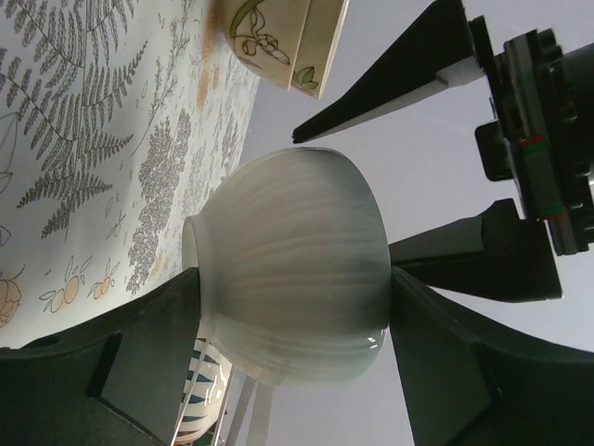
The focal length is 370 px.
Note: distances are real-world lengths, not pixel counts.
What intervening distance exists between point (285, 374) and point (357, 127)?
58.3 centimetres

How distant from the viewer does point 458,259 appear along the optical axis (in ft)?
0.472

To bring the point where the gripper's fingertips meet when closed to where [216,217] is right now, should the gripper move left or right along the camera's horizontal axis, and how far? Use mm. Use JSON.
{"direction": "left", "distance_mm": 30}

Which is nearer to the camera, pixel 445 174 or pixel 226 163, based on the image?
pixel 226 163

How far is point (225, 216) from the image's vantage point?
141 millimetres

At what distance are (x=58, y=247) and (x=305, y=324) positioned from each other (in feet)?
0.325

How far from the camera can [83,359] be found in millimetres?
65

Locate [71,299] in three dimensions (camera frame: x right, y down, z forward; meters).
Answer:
(-0.100, 0.032, 0.161)

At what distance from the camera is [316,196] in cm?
13.6

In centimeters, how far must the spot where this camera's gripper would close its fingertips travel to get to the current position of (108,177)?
9.5

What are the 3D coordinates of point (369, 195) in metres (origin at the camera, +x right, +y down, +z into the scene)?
(0.028, -0.012, 0.142)

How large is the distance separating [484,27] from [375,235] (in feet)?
0.346

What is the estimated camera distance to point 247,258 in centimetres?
13.2

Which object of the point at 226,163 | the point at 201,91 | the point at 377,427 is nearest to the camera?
the point at 201,91

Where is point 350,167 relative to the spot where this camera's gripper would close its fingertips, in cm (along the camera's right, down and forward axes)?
(2.3, -4.4, 0.1)

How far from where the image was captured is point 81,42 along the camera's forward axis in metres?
0.119

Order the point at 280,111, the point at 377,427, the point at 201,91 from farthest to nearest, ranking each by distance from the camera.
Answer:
1. the point at 377,427
2. the point at 280,111
3. the point at 201,91

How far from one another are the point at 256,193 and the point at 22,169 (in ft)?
0.242

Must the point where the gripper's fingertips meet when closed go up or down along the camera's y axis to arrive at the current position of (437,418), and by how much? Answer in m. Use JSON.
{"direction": "down", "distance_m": 0.030}

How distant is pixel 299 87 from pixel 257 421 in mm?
246

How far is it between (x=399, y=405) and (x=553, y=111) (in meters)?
0.820

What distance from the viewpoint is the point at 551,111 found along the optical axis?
0.396 ft

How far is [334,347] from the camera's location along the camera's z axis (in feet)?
0.422

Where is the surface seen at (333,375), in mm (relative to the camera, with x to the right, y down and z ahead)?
(13, 54, 132)

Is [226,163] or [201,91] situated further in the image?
[226,163]

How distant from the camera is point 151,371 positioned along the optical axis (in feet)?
0.309

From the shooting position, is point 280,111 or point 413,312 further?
point 280,111
